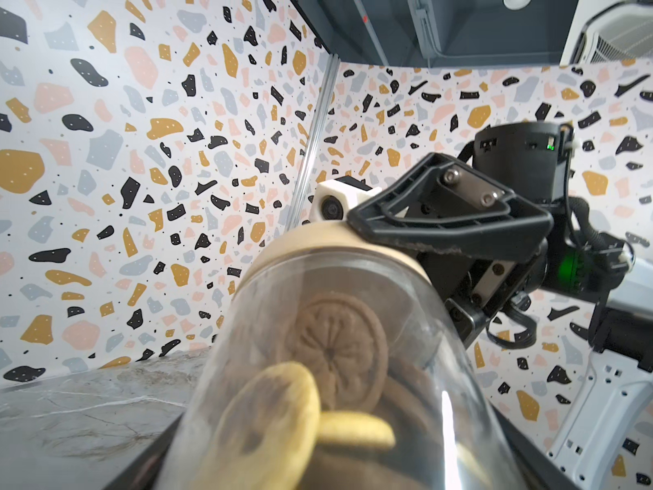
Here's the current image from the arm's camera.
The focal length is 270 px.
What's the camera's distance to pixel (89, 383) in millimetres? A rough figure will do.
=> 517 millimeters
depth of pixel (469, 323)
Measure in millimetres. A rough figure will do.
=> 140 millimeters
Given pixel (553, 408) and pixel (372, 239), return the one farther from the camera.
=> pixel (553, 408)
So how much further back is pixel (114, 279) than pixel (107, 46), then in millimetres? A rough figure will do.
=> 78 millimeters
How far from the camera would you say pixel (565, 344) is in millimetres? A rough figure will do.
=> 566 millimeters
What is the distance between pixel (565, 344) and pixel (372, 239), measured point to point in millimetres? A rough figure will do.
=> 729 millimeters
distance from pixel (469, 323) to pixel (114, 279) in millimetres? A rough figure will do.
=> 675 millimeters
